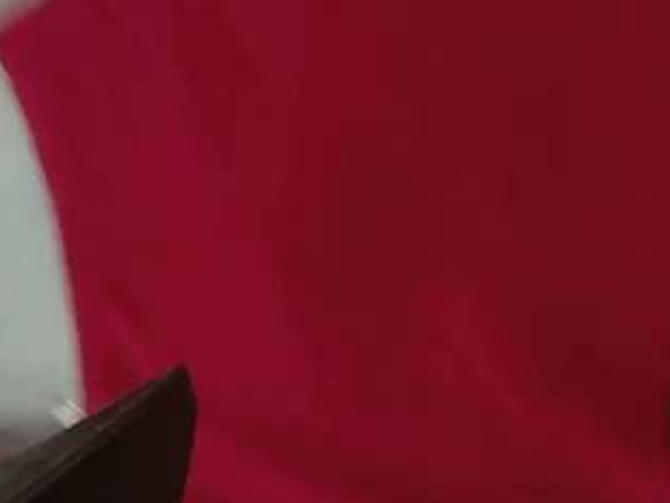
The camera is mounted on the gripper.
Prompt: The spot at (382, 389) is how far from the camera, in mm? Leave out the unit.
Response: 184

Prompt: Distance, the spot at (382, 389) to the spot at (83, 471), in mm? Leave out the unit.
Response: 87

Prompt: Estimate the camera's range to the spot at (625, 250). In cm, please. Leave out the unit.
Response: 16.5

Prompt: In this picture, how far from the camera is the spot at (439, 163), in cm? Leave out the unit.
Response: 17.2

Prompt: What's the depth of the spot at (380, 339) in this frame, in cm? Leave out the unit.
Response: 18.3

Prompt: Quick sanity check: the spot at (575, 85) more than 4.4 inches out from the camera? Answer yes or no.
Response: Yes.

